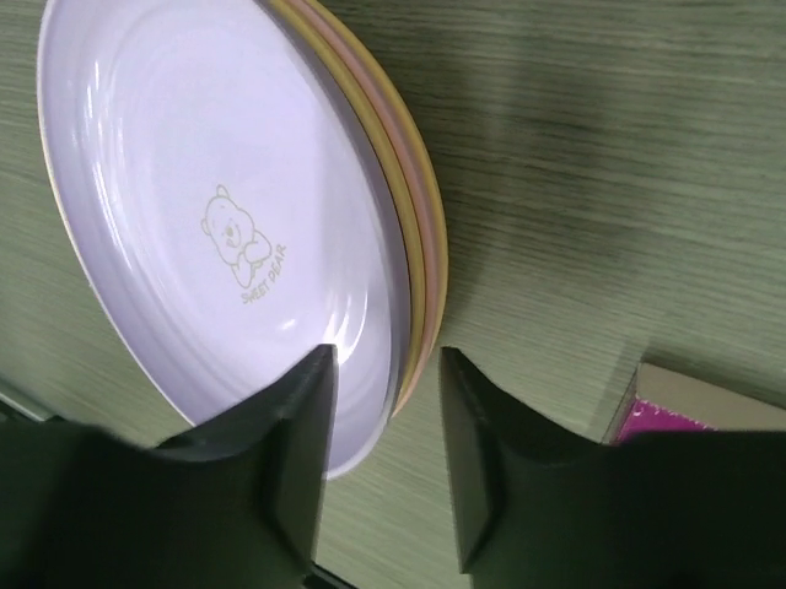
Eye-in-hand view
> how far forward along the tool axis is the yellow plate at [337, 68] relative to the finger tips
A) 0.058 metres
B) 0.038 metres
B)
> Tell me the sideways distance I'd have to cover to line up with the yellow plate at [337, 68].
0.012 metres to the left
